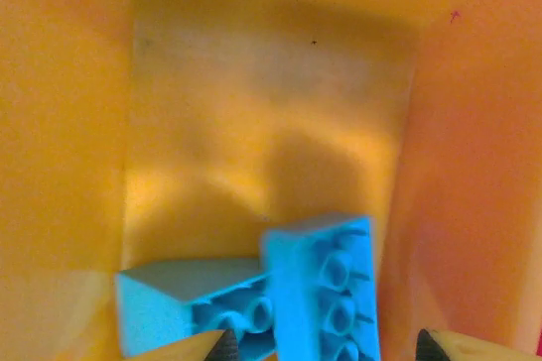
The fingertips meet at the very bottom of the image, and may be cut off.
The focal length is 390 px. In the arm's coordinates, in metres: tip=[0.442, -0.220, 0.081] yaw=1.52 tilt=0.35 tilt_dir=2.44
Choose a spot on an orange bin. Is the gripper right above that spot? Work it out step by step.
Orange bin: pixel (269, 117)
Where the gripper would land: (309, 304)
Error right in the image: about -0.007 m
Error up in the image: about 0.058 m
Image right, in the arm's axes = (cos(yaw), sin(yaw)) = (cos(1.52), sin(1.52)) = (0.051, 0.999)
Image up, in the arm's axes = (-sin(yaw), cos(yaw)) = (-0.999, 0.051)
Move = error right * image right + error up * image up = -0.007 * (0.051, 0.999) + 0.058 * (-0.999, 0.051) = (-0.058, -0.004) m
Target = tip + move = (0.442, -0.220) + (-0.058, -0.004) = (0.384, -0.224) m
Distance to move = sqrt((-0.058)^2 + (-0.004)^2) = 0.058 m
Lined up (within 0.02 m)? 0.058 >= 0.02, so no
